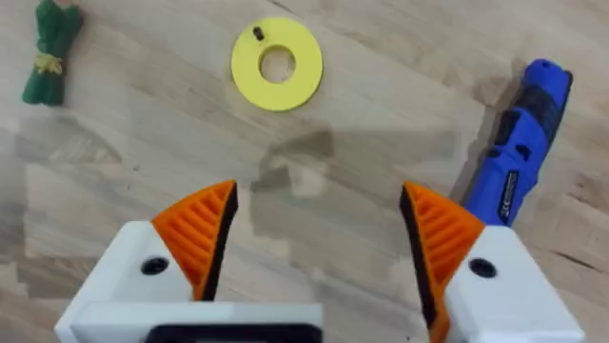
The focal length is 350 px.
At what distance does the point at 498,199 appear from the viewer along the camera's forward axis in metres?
0.33

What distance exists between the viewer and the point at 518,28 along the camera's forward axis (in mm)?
362

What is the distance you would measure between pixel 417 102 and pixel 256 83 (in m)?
0.17

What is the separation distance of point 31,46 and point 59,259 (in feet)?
0.72

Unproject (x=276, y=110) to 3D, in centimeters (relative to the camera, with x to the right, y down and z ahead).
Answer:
(-3.2, -5.5, 34.5)

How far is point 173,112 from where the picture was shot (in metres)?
0.36

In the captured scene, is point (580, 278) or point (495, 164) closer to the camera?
point (495, 164)

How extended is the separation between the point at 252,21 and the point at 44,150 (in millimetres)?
250

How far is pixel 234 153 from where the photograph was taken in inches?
14.22

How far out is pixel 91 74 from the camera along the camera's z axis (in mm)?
351

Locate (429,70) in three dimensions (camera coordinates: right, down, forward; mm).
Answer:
(126, -99, 362)

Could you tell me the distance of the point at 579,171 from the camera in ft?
1.23

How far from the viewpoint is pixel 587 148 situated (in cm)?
37.3

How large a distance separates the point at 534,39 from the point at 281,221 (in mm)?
327

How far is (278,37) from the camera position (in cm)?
34.0

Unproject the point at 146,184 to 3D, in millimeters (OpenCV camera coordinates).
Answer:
(-168, 19, 360)

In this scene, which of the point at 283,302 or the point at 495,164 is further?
the point at 283,302

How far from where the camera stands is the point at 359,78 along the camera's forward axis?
0.36m

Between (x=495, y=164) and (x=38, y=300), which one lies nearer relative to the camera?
(x=495, y=164)

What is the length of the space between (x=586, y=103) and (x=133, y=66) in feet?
1.55

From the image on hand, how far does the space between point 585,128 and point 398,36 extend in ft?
0.73
